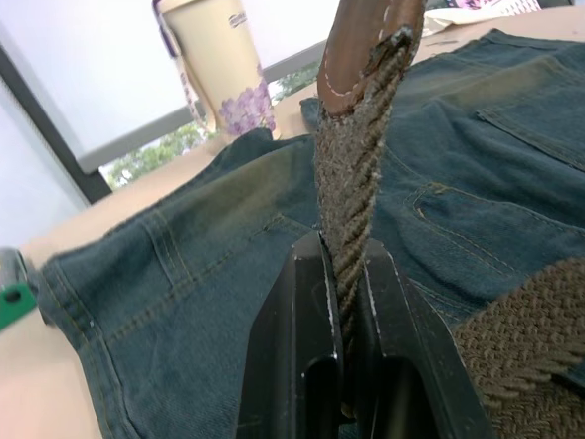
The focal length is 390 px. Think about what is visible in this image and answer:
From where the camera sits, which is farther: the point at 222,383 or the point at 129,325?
the point at 129,325

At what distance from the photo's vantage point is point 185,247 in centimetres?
28.8

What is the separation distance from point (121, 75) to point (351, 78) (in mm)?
706

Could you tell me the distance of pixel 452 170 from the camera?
264 millimetres

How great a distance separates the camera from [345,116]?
0.071 metres

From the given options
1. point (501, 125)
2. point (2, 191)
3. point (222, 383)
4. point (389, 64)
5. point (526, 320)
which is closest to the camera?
point (389, 64)

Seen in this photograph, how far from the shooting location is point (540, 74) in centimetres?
35.5

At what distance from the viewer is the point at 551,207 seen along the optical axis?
209 mm

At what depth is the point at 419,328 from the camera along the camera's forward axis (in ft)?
0.207

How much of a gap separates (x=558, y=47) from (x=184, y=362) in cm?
47.7

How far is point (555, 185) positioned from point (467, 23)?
0.531 meters

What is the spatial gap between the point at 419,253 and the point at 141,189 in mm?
341

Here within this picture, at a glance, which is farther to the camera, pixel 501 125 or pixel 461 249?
pixel 501 125

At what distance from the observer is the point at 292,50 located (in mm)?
819

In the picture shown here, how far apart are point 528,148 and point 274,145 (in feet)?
0.735

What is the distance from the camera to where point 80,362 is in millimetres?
239

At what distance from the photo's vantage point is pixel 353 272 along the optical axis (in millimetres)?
70

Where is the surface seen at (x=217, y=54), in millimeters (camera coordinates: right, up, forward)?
(-82, 180, 426)

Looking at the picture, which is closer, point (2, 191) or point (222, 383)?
point (222, 383)

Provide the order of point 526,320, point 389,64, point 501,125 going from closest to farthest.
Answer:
point 389,64 → point 526,320 → point 501,125

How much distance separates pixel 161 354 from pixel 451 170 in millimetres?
214

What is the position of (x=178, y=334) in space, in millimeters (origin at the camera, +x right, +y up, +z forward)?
(-64, -65, 220)

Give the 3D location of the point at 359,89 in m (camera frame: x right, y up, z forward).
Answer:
(0.012, 0.023, 0.068)
